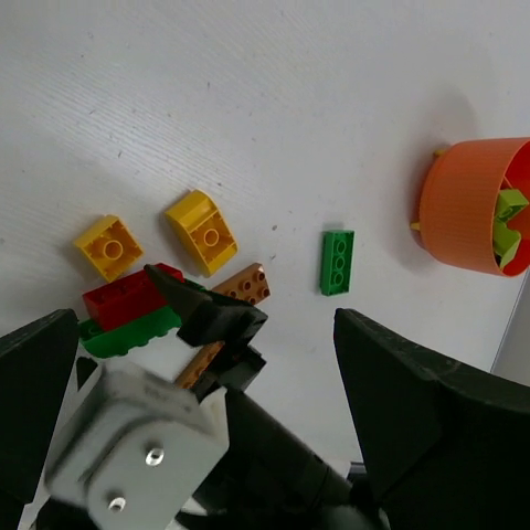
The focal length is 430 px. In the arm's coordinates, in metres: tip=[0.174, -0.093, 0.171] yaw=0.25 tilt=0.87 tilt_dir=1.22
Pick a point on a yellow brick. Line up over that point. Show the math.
Yellow brick: at (107, 243)
Going straight down, the gripper lands at: (69, 253)
Offset right in the image ≈ 0.018 m
Offset up in the image ≈ 0.008 m
Image right, in the arm's axes = (cos(yaw), sin(yaw)) = (cos(0.25), sin(0.25)) = (0.969, 0.247)
Image up, in the arm's axes = (-sin(yaw), cos(yaw)) = (-0.247, 0.969)
Move = offset right × image right + offset up × image up = 0.018 × (0.969, 0.247) + 0.008 × (-0.247, 0.969) = (0.015, 0.012) m
Goal = tip + move = (0.174, -0.093) + (0.015, 0.012) = (0.189, -0.081) m
Distance to move = √(0.015² + 0.012²) = 0.019 m
Lined up before the move (within 0.02 m)? 0.019 < 0.02, so yes
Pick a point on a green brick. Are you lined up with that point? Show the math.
Green brick: at (338, 247)
Going straight down, the gripper lands at: (69, 253)
Offset right in the image ≈ 0.260 m
Offset up in the image ≈ -0.019 m
Image right, in the arm's axes = (cos(yaw), sin(yaw)) = (cos(0.25), sin(0.25)) = (0.969, 0.247)
Image up, in the arm's axes = (-sin(yaw), cos(yaw)) = (-0.247, 0.969)
Move = offset right × image right + offset up × image up = 0.260 × (0.969, 0.247) + (-0.019) × (-0.247, 0.969) = (0.257, 0.046) m
Goal = tip + move = (0.174, -0.093) + (0.257, 0.046) = (0.431, -0.047) m
Distance to move = √(0.257² + 0.046²) = 0.261 m
Lined up (within 0.02 m)? 0.261 ≥ 0.02, so no
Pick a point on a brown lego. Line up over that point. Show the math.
Brown lego: at (246, 286)
Going straight down, the gripper lands at: (69, 253)
Offset right in the image ≈ 0.143 m
Offset up in the image ≈ -0.042 m
Image right, in the arm's axes = (cos(yaw), sin(yaw)) = (cos(0.25), sin(0.25)) = (0.969, 0.247)
Image up, in the arm's axes = (-sin(yaw), cos(yaw)) = (-0.247, 0.969)
Move = offset right × image right + offset up × image up = 0.143 × (0.969, 0.247) + (-0.042) × (-0.247, 0.969) = (0.149, -0.005) m
Goal = tip + move = (0.174, -0.093) + (0.149, -0.005) = (0.323, -0.098) m
Distance to move = √(0.149² + (-0.005)²) = 0.149 m
Lined up before the move (within 0.02 m)? 0.149 ≥ 0.02, so no
